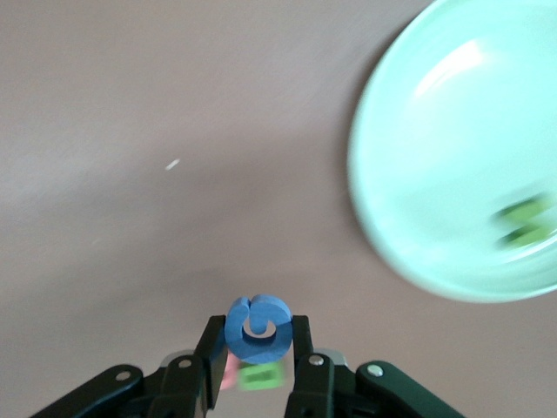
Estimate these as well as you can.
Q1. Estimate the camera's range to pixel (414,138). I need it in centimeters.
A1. 22 centimeters.

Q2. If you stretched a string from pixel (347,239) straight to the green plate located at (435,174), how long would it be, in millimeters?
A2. 73 millimeters.

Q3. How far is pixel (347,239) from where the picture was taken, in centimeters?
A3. 24 centimeters.

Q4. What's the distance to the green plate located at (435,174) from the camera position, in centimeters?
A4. 22 centimeters.

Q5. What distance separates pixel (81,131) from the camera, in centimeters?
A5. 22 centimeters.

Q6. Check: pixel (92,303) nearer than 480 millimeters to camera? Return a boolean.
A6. True

